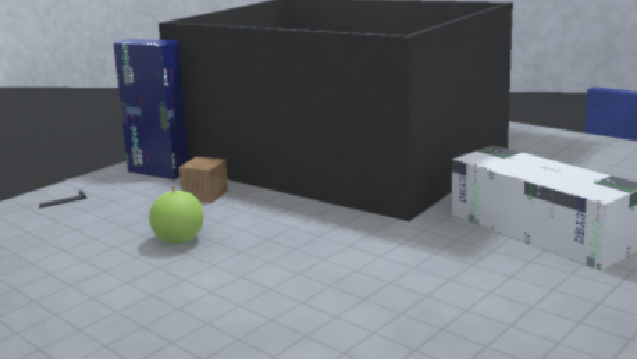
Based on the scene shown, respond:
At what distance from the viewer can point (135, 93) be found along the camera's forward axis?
1.044 m

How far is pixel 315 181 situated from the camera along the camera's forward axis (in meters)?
0.964

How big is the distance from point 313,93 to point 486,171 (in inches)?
8.86

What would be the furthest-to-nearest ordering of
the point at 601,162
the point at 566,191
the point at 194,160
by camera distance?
the point at 601,162, the point at 194,160, the point at 566,191

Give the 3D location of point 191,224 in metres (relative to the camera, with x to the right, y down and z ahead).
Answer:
(-0.144, 0.051, 0.834)

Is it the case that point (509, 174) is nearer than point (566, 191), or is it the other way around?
point (566, 191)

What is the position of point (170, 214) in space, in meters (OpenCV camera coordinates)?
(-0.166, 0.040, 0.825)

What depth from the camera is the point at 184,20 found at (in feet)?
3.526

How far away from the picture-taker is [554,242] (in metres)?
0.809

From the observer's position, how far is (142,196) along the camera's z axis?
100.3cm

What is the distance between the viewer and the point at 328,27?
123.0cm

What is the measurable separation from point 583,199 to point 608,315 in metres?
0.123

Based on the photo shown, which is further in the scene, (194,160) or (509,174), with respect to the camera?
(194,160)

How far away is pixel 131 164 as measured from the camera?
3.587 feet

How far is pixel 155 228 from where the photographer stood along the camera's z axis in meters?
0.835

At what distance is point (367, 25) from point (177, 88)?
13.28 inches

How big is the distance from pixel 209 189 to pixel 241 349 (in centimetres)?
35.3
